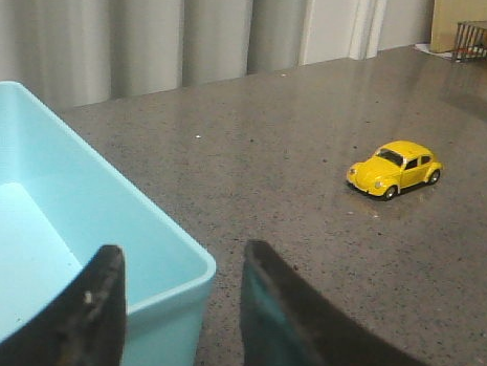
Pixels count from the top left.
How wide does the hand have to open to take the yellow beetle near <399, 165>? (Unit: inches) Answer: Around 2.0 inches
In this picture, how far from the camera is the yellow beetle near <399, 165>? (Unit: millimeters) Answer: Around 515 millimeters
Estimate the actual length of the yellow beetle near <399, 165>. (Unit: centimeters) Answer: Around 9.0 centimeters
